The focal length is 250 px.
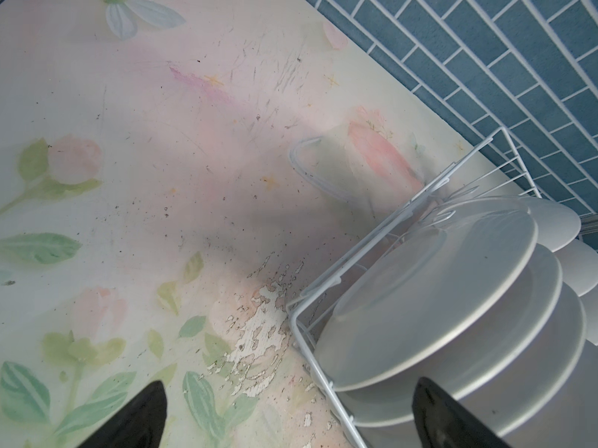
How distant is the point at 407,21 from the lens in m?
0.477

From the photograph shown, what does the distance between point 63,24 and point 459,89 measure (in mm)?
633

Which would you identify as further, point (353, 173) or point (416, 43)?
point (416, 43)

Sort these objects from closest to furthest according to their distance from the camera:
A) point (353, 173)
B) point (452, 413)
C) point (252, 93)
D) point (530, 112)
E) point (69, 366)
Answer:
point (452, 413) → point (69, 366) → point (252, 93) → point (353, 173) → point (530, 112)

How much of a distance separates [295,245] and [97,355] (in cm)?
21.4

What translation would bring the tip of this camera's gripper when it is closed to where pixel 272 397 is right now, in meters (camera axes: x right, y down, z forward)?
(-0.023, 0.111, 0.158)

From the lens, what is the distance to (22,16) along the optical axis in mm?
244

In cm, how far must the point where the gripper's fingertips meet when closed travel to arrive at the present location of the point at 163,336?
18.1

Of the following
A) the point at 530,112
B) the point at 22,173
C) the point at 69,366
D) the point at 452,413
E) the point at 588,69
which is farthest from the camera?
the point at 530,112

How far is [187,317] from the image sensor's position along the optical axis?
232 millimetres

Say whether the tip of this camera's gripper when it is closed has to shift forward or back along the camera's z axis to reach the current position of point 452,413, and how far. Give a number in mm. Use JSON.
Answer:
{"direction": "back", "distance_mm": 19}

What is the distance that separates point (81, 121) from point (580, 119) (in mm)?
823

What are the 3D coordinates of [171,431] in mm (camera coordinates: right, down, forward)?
(-111, 169, 201)

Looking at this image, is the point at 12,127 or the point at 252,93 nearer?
the point at 12,127

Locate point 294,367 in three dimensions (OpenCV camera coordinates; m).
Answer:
(-0.006, 0.150, 0.267)

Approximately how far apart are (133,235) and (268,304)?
150 millimetres

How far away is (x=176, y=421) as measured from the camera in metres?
0.205

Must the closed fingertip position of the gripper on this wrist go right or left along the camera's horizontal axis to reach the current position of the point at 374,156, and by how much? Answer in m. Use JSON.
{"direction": "right", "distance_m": 0.128}

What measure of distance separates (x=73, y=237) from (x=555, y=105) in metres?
0.790

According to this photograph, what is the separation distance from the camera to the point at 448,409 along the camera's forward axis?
7.2 centimetres

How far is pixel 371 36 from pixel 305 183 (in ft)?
1.131

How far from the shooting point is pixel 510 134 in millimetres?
598

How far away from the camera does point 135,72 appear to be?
0.918ft

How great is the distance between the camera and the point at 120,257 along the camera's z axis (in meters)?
0.221

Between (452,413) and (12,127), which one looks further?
(12,127)

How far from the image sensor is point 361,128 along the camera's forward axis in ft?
1.422

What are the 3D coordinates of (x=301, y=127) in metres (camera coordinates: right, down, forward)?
(0.001, -0.126, 0.370)
